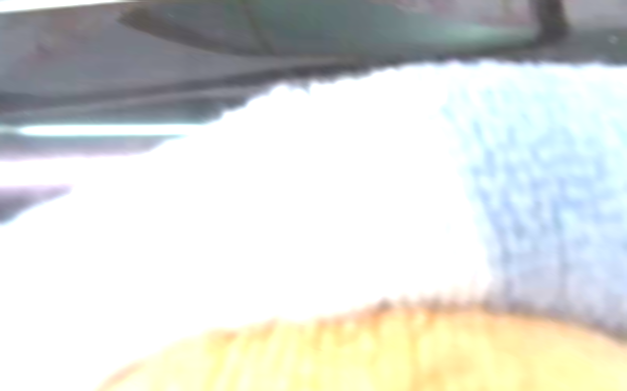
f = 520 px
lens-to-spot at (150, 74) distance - 0.077 metres.
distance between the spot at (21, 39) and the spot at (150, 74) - 0.020 metres.
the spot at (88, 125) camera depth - 0.075 metres.
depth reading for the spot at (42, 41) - 0.082 metres.
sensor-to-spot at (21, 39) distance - 0.083 metres.
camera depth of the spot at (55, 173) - 0.073 metres.
